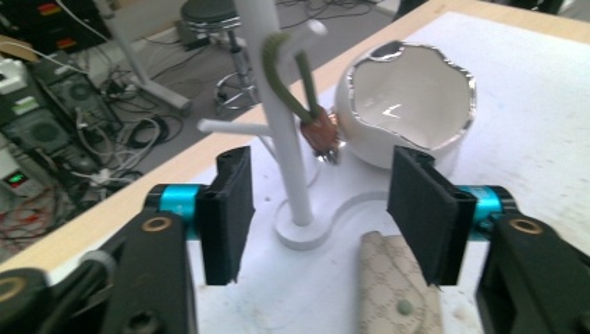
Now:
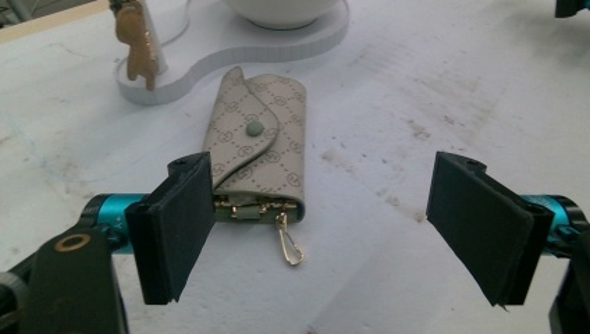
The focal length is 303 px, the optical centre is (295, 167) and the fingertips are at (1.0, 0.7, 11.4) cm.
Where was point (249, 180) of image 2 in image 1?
out of view
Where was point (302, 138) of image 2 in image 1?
[438, 300]
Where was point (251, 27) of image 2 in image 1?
[372, 170]
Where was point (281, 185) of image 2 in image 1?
out of view
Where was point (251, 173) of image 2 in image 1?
out of view
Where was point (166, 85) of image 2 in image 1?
[315, 237]
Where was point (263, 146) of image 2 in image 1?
[415, 327]
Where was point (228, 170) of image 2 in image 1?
out of view
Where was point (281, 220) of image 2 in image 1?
out of view
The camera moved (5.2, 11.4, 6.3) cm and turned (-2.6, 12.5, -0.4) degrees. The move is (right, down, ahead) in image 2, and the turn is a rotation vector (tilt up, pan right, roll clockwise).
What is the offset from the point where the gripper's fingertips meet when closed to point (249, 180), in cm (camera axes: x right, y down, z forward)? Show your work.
In image 1: out of view, so can't triangulate
Depth by eye ≈ 15.9 cm
Right of the camera = (x − centre x) × depth / focal length = (249 − 295) × 15.9 / 303 = -2.4 cm
Down from the camera = (y − centre y) × depth / focal length = (180 − 167) × 15.9 / 303 = 0.7 cm
From the fingertips = (right, down, depth) − fingertips = (-2.4, 0.7, 15.9) − (1.0, 0.7, 11.4) = (-3.4, 0.0, 4.5) cm
Would closing now pinch that exact spot? no
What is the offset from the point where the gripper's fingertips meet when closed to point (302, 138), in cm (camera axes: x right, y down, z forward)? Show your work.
In image 1: (438, 300)
Lens distortion: small
Corrected for the turn = (438, 300) rotated by (2.6, -12.5, 0.4) degrees = (361, 276)
Shift in y = 276 − 138 = 138 px
Pixels from centre = 276 − 167 = 109 px
Depth = (focal length × move down − pixels from centre × move ahead) / shift = (303 × 11.4 − 109 × 6.3) / 138 = (3454.2 − 686.7) / 138 = 2767.5 / 138 = 20.1 cm
Right of the camera = (x − centre x) × depth / focal length = (302 − 295) × 20.1 / 303 = 0.5 cm
Down from the camera = (y − centre y) × depth / focal length = (138 − 167) × 20.1 / 303 = -1.9 cm
From the fingertips = (right, down, depth) − fingertips = (0.5, -1.9, 20.1) − (1.0, 0.7, 11.4) = (-0.5, -2.6, 8.7) cm
Would closing now pinch that exact spot? no
